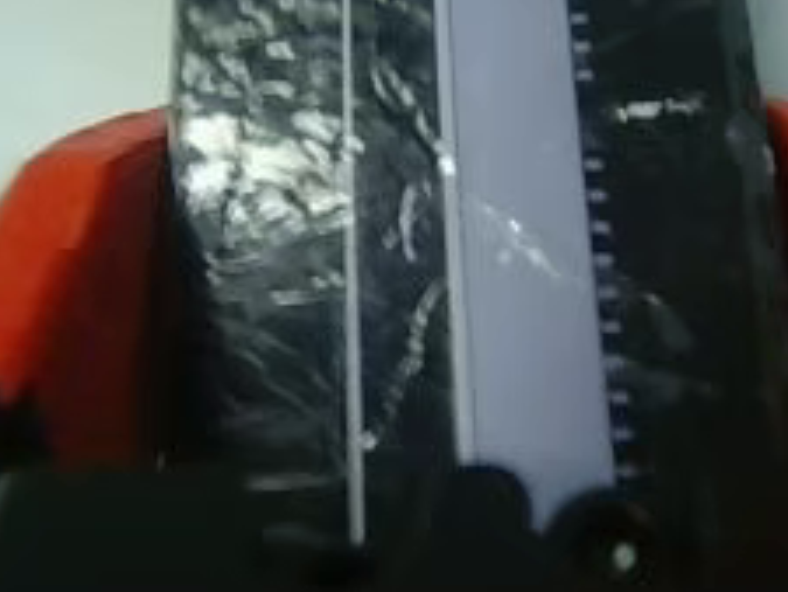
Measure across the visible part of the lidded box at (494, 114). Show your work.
True size ≈ 5.9 cm
Edge pixels: (177, 128), (761, 103)
Apparent size = sqrt((761 - 177)^2 + (128 - 103)^2) = 585 px
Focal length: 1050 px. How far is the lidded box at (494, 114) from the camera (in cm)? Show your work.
Depth = focal length * true size / apparent size = 1050 * 5.9 / 585 = 10.6 cm
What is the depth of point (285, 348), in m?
0.099
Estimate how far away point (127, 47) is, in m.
0.140
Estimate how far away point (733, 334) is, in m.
0.097
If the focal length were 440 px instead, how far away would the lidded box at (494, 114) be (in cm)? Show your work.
Depth = focal length * true size / apparent size = 440 * 5.9 / 585 = 4.4 cm
